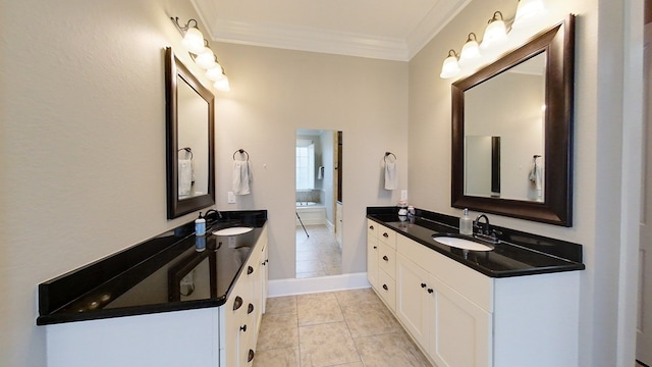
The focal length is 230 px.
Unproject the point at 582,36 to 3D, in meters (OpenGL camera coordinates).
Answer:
(1.28, 0.73, -1.16)

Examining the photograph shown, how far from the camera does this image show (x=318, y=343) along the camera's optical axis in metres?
1.80

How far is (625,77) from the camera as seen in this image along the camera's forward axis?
1063mm

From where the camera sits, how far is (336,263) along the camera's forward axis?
2.70 meters

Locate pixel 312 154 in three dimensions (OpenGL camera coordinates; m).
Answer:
(-0.16, 0.35, -2.77)

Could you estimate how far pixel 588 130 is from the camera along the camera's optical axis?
1133mm

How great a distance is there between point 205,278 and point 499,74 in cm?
218

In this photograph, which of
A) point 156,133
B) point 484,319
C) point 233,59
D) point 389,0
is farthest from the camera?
point 233,59

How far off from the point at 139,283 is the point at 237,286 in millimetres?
397

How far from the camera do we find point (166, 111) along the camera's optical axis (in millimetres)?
1439

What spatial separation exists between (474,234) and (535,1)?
1443 millimetres

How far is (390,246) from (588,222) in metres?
1.25

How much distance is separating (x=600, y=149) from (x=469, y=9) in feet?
4.71

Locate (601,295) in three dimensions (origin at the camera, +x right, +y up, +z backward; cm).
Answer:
(132, -53, -111)

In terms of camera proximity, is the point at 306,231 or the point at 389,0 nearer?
the point at 389,0

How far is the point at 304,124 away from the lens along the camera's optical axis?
2.53 metres

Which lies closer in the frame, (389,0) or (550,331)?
(550,331)

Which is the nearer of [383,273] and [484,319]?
[484,319]

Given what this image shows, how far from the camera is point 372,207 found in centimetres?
270

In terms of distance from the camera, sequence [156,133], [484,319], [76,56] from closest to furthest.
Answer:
[76,56] < [484,319] < [156,133]

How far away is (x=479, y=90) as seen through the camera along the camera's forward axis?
178 centimetres

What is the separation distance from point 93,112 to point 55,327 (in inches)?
30.3

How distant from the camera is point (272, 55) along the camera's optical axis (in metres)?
2.44
